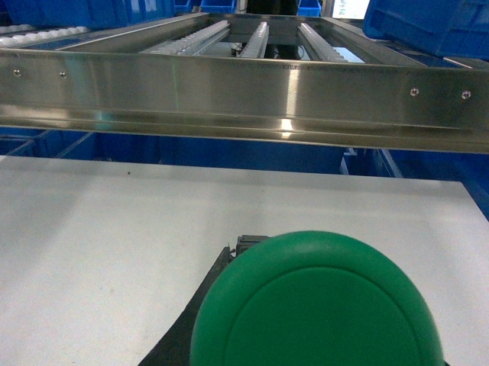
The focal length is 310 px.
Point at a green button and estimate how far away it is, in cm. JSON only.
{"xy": [316, 305], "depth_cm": 6.3}
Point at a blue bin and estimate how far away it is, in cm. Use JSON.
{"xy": [428, 24], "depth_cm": 40.6}
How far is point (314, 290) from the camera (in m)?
0.063
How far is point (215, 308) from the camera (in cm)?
6.4
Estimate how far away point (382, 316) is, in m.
0.062
